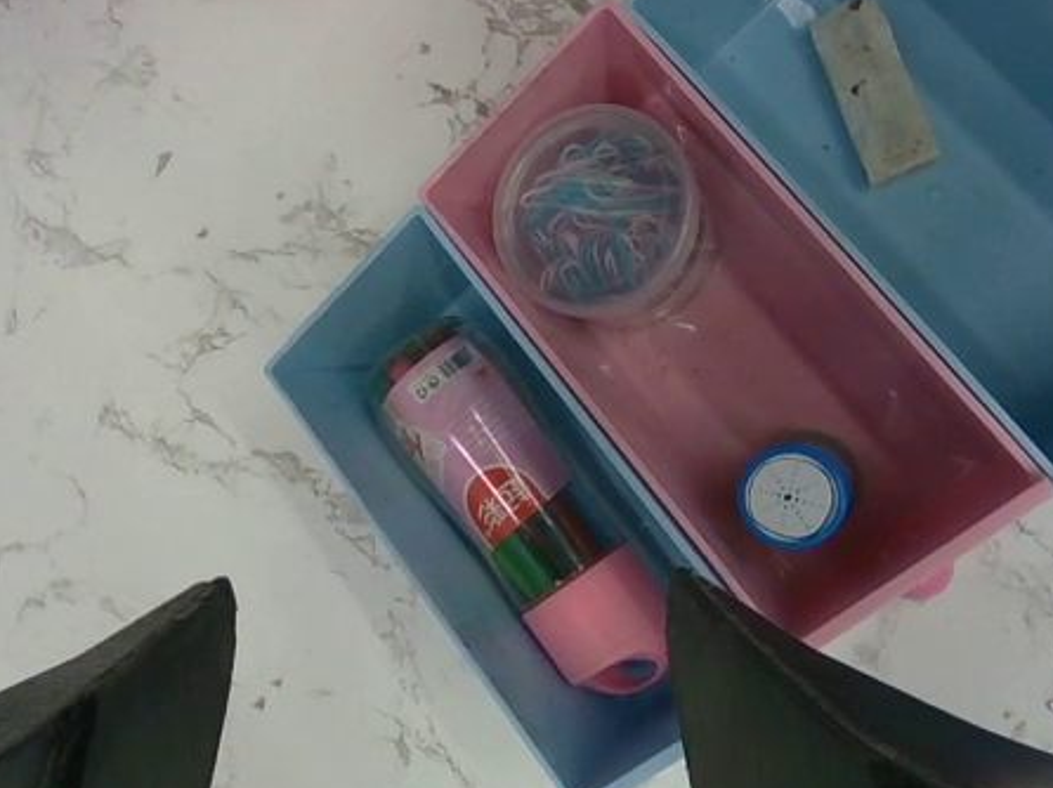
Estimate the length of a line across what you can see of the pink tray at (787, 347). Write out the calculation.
Actual size ≈ 16.6 cm
Edge pixels: (508, 104), (928, 577)
Size in the image = √((928 - 508)² + (577 - 104)²) = 633 px
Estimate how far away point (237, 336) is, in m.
0.383
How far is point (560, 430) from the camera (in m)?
0.318
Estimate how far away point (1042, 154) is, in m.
0.266
